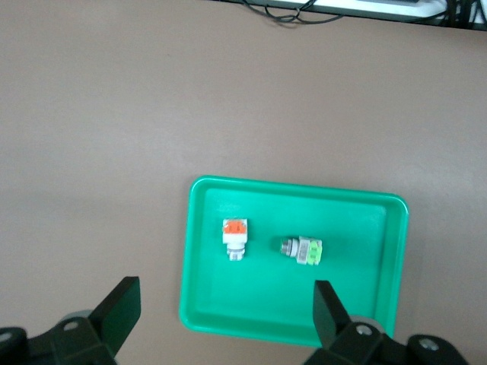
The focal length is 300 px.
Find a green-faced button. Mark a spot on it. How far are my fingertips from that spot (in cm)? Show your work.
Where the fingertips would meet: pixel (227, 297), depth ≈ 16.4 cm
Green-faced button: pixel (305, 251), depth ≈ 45.0 cm
Ahead = object depth - fingertip depth = 45.0 - 16.4 = 28.6 cm
Right of the fingertips ≈ 10.1 cm
Down from the fingertips ≈ 3.8 cm
Total distance = sqrt(ahead^2 + right^2 + down^2) = sqrt(28.6^2 + 10.1^2 + 3.8^2) = 30.6 cm
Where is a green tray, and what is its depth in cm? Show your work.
Position in the image: (357, 220)
Edge pixels: (184, 253), (401, 275)
Span in pixels = sqrt((401 - 184)^2 + (275 - 253)^2) = 218 px
Physical span ≈ 33.8 cm
Distance from the camera = focal length * physical span / span in pixels = 300 * 33.8 / 218 = 46.5 cm
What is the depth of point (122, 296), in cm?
12.9
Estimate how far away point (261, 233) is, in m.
0.48
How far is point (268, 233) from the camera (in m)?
0.48
